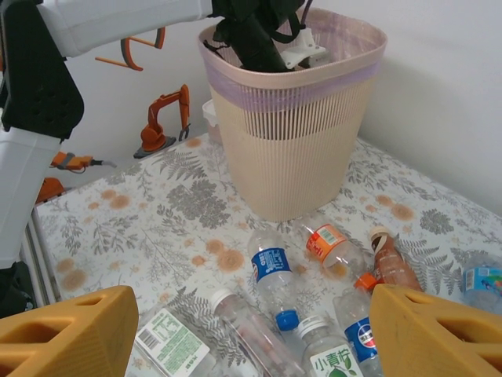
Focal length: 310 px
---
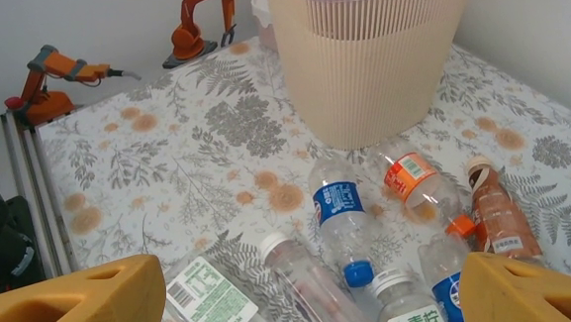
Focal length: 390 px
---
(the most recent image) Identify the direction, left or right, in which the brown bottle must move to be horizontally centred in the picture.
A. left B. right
A.
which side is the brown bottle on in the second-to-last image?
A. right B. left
A.
